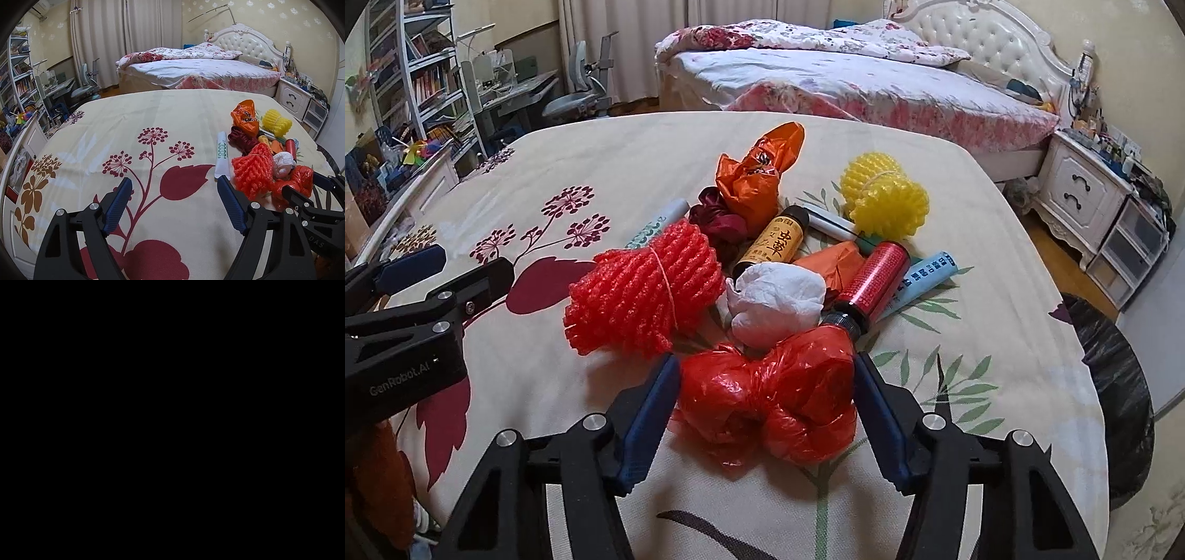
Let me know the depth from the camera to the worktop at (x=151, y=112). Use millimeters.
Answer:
Around 319 mm
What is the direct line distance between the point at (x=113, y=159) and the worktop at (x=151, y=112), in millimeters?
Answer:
Around 160 mm
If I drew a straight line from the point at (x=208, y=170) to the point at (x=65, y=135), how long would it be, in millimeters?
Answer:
Around 365 mm
